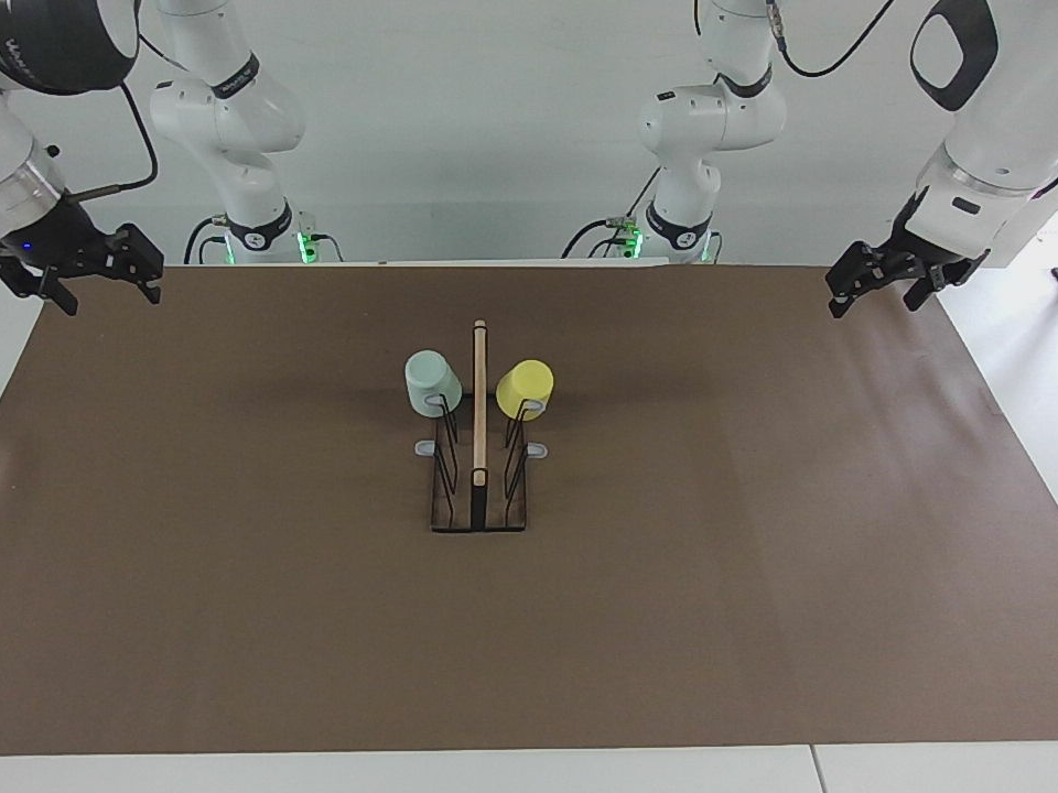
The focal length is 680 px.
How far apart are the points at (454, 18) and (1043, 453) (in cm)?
137.8
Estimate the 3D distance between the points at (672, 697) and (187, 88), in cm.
113.8
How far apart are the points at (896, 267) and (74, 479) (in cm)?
108.1
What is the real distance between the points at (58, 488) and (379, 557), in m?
0.477
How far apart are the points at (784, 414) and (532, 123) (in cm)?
101.9
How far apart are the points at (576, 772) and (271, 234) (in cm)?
103.0
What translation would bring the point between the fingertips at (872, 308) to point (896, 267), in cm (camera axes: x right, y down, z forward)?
-2.3, -3.2, -8.2
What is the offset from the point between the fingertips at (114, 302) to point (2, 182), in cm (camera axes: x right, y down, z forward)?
2.1, -6.7, -20.6
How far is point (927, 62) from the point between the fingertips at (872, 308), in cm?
27.0
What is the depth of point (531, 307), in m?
1.200
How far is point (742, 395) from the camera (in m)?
1.084
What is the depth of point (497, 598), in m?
0.892
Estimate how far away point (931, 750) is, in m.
0.793
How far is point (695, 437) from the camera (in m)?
1.041
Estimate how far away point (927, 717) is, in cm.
81.4
